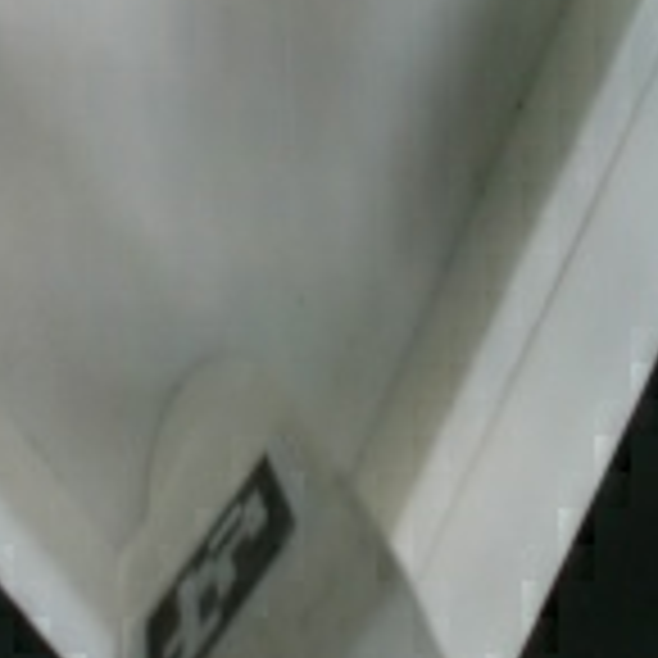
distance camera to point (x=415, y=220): 0.15 metres
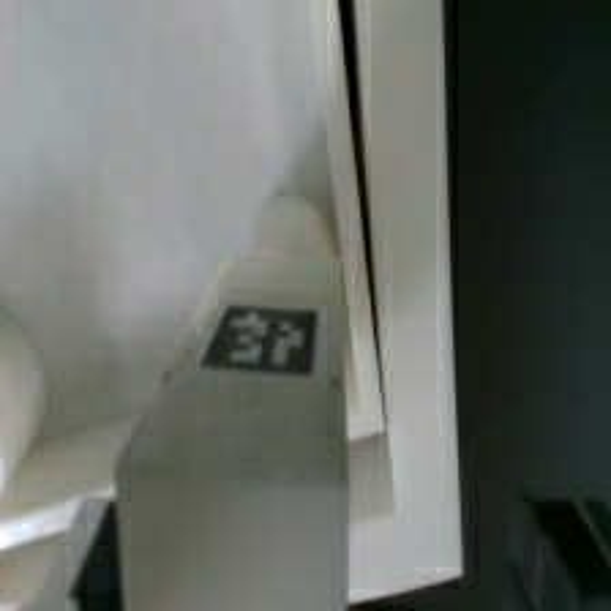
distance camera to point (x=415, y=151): 0.12 metres
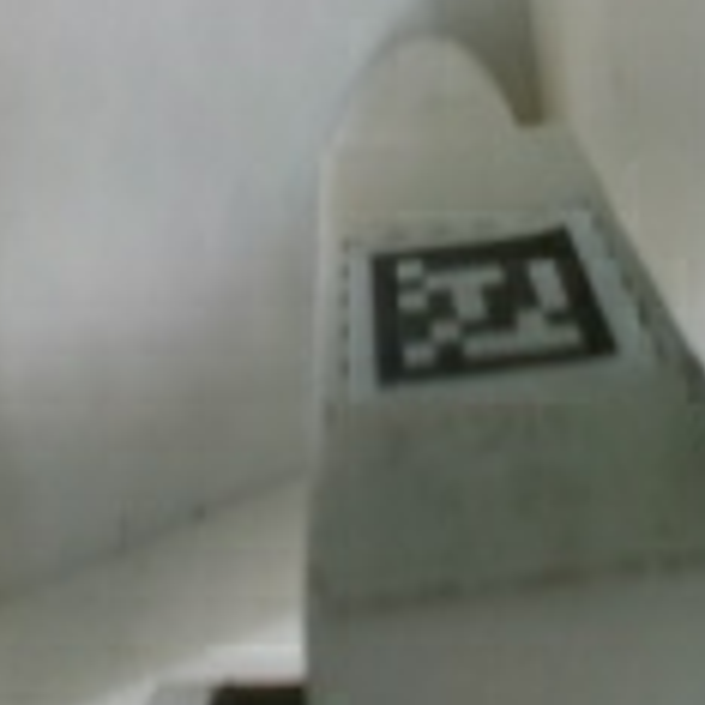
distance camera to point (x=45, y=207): 0.15 metres
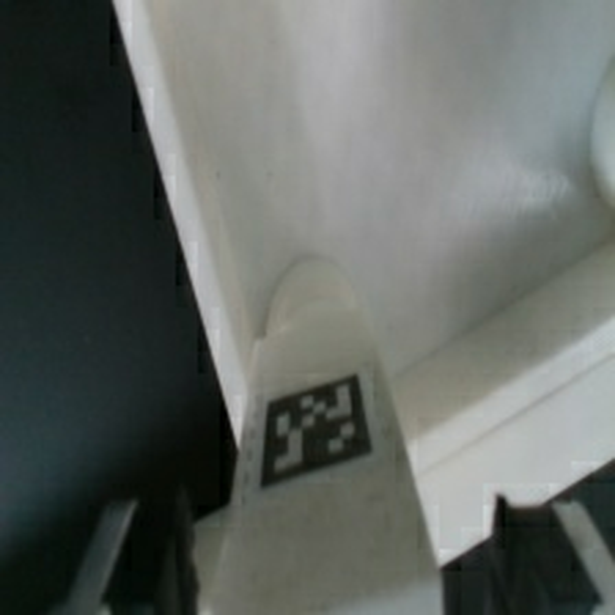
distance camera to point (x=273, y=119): 0.14 metres
